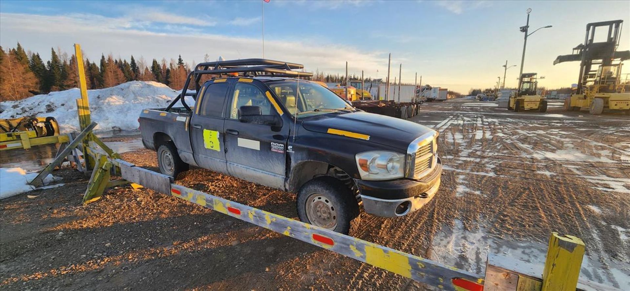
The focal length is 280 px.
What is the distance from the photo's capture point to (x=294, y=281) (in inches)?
109

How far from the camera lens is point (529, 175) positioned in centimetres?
599

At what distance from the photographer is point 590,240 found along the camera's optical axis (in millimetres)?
3412

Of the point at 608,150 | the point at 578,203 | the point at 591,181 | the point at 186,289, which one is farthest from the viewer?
the point at 608,150

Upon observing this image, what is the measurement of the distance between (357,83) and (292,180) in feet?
101

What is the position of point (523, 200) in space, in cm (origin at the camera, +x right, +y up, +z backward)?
(354, -93, -467)

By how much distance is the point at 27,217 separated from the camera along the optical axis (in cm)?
426

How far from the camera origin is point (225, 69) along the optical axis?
4.83m

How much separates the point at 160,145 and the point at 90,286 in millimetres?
3321

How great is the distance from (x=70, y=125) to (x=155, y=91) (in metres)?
10.8

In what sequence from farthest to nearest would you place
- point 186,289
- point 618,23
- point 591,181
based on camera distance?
point 618,23
point 591,181
point 186,289

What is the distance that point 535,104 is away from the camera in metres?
24.9

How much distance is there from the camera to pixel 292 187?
359 centimetres

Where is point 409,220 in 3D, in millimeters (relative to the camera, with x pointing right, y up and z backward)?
(1378, -1086, -4008)

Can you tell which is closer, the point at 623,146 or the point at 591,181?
the point at 591,181

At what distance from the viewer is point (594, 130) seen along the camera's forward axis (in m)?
12.3

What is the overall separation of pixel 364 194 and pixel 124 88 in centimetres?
2809

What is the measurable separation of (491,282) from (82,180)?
762 cm

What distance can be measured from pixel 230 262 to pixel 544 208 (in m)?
4.74

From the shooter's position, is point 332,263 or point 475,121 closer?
point 332,263

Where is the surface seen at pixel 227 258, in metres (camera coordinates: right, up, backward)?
(-1.00, -1.29, -3.13)

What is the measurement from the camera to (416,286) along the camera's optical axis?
270 cm
